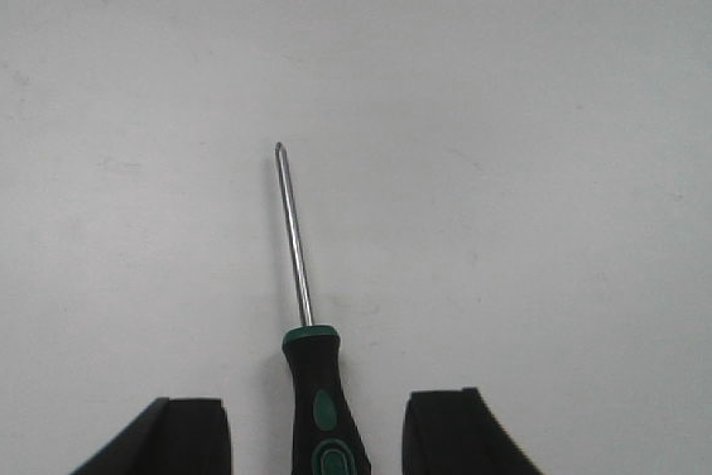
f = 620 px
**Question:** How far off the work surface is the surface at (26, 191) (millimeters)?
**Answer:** 0

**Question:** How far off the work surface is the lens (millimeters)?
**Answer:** 288

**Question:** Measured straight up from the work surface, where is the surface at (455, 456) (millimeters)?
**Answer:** 196

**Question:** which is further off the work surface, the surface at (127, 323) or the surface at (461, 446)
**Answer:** surface at (461, 446)

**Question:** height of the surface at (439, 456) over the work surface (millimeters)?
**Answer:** 196

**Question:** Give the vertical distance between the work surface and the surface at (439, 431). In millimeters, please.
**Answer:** 192

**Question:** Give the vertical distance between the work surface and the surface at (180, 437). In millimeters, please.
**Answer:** 189

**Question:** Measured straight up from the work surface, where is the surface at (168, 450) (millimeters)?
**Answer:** 191

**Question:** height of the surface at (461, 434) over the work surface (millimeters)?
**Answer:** 193

